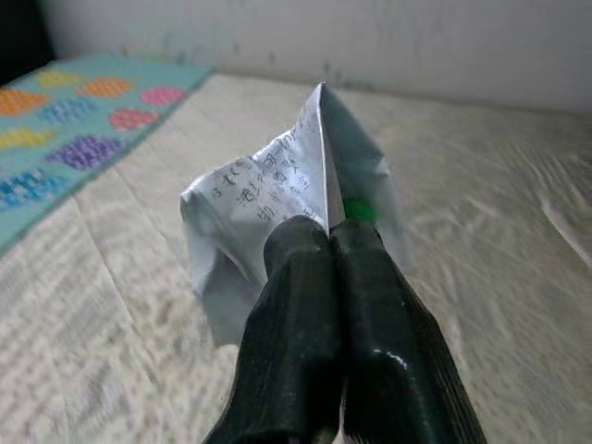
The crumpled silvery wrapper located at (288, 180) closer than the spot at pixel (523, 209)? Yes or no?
Yes.
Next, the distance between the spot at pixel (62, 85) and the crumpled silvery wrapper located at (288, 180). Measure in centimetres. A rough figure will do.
121 centimetres.
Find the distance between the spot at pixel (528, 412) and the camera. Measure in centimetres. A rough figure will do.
44 centimetres.
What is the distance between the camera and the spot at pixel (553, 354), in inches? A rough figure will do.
20 inches.
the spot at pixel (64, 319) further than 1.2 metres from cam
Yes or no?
No.
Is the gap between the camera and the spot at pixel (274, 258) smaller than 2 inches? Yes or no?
No.
